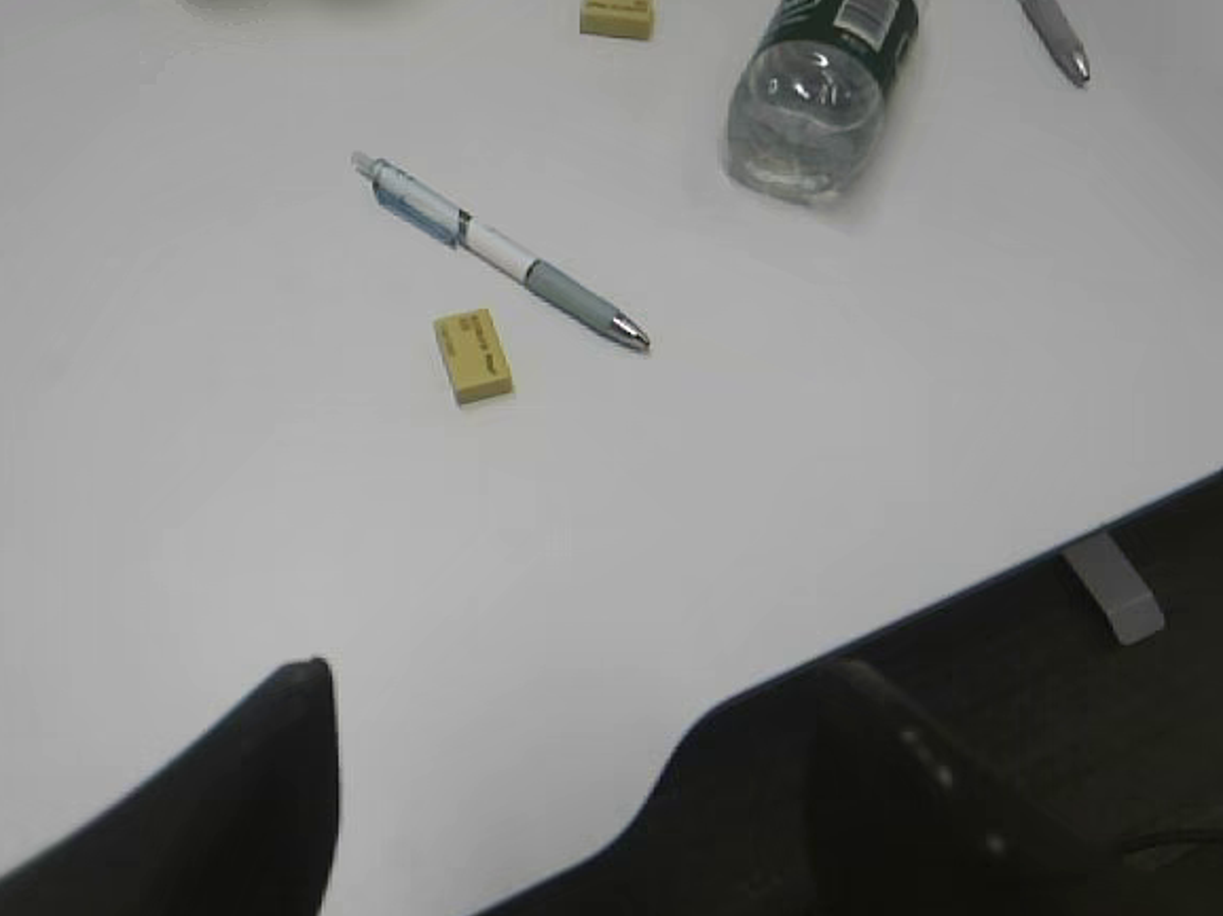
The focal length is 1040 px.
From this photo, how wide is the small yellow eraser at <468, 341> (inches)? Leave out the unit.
0.9
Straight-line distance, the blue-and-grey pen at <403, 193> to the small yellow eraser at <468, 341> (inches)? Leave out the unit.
3.1
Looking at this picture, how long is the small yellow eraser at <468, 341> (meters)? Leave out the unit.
0.034
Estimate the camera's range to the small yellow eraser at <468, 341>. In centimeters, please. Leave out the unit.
38.2
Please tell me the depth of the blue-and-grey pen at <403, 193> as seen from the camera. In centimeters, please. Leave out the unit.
41.8
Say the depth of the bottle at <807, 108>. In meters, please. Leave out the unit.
0.396
